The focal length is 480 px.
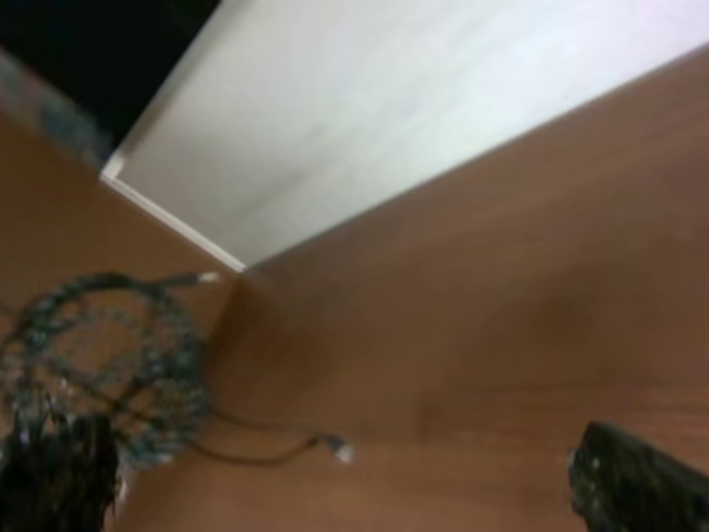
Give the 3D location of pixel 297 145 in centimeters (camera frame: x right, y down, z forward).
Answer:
(-9.5, -20.1, 80.2)

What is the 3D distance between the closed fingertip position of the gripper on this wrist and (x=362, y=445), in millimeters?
462

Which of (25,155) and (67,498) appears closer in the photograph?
(67,498)

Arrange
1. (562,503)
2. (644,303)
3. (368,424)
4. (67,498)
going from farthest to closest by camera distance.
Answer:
1. (368,424)
2. (644,303)
3. (562,503)
4. (67,498)

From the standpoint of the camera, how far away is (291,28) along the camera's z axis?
2.071 feet

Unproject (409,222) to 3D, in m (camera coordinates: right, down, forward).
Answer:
(0.085, -0.067, 0.740)

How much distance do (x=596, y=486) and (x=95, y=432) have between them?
93 millimetres

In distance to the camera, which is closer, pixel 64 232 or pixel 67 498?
pixel 67 498

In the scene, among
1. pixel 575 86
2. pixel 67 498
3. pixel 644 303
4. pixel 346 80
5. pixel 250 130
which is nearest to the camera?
pixel 67 498

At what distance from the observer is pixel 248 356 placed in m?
0.881

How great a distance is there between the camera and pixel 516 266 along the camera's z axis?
52.1 centimetres

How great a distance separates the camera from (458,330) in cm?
52.6

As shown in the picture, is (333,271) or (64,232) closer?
(333,271)

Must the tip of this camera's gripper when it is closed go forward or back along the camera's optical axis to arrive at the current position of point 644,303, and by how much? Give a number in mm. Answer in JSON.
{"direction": "forward", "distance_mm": 294}

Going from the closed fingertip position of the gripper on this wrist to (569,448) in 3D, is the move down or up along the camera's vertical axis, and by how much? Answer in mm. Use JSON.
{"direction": "down", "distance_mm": 104}

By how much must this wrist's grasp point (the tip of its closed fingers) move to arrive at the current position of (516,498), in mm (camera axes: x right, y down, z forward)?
(127, 146, 276)

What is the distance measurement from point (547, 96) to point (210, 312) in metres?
0.834

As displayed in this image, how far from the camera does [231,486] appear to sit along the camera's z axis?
0.669m

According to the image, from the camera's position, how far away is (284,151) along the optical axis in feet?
2.693

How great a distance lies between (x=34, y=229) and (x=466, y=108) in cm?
82.3

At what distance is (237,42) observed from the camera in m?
0.672

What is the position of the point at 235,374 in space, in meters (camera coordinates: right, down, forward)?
(-0.217, 0.199, 0.875)

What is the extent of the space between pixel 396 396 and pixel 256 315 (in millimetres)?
497

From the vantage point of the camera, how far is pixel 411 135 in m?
0.718

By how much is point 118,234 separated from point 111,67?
343mm

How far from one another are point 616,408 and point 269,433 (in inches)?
18.53

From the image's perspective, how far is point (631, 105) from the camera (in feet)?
1.753
